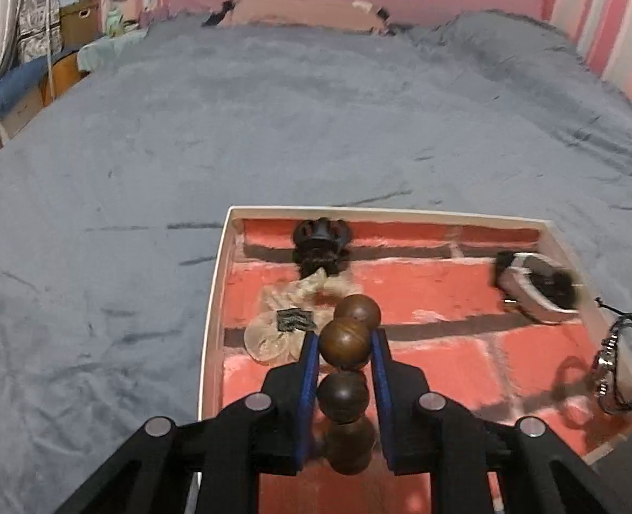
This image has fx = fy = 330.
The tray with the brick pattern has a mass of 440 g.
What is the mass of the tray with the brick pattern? The tray with the brick pattern has a mass of 440 g.
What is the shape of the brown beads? Round, like spheres
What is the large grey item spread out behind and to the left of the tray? A grey bed covering
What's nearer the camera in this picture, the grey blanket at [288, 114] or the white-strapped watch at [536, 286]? white-strapped watch
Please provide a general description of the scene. A gripper with black and blue fingers is holding a string of brown beads above a shallow tray with a red brick pattern. The tray rests on a bed covered with grey fabric and also contains a few small accessories. Pillows and various household items are visible in the background.
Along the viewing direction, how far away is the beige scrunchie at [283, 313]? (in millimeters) 213
